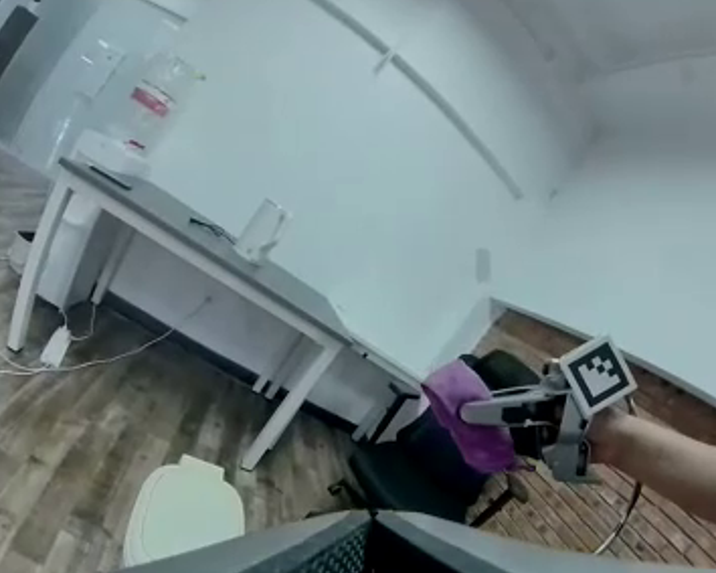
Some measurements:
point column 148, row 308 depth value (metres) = 1.615
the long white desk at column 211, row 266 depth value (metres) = 0.968
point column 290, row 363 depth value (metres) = 1.829
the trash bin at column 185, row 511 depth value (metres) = 0.423
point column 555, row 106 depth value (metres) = 1.948
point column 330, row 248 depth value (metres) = 1.781
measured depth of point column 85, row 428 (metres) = 0.786
